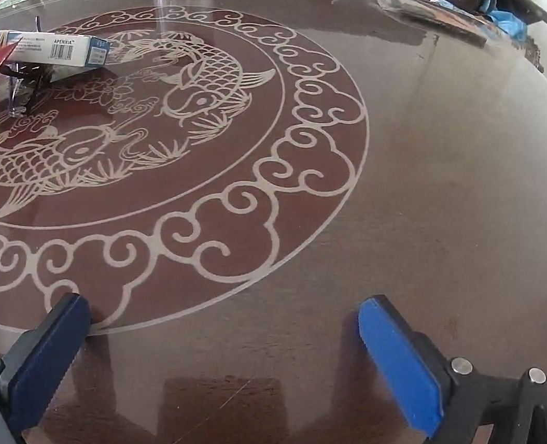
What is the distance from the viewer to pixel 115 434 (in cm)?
8.3

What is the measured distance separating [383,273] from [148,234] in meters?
0.103

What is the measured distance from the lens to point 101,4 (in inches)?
11.07

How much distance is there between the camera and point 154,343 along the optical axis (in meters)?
0.104

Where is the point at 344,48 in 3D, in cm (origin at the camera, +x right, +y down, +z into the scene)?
(6.7, -14.9, 24.6)

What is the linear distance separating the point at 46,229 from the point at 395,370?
152 millimetres

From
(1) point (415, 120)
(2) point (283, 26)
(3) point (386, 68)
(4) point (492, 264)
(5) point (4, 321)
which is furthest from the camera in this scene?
(2) point (283, 26)

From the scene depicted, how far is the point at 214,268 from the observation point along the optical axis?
124mm

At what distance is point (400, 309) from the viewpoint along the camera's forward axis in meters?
0.125

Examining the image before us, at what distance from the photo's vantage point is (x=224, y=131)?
0.548ft

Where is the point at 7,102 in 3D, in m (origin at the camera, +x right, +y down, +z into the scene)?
(-0.198, -0.090, 0.166)

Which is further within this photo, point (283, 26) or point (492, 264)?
point (283, 26)

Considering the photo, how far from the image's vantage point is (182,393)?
3.79 inches

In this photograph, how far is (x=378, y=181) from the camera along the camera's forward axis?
0.162 meters

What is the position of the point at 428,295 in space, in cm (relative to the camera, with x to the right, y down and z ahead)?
(7.0, 3.3, 12.9)

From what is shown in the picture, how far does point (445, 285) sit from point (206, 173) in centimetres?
12.7

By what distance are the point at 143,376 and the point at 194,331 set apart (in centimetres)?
2.5

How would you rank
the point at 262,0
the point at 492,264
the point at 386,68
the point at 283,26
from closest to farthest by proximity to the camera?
the point at 492,264 < the point at 386,68 < the point at 283,26 < the point at 262,0

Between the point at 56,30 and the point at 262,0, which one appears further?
the point at 262,0

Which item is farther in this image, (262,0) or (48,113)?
(262,0)

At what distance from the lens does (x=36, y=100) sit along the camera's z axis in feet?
0.552

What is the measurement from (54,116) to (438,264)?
0.776 feet

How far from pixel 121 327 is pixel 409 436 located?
4.71 inches
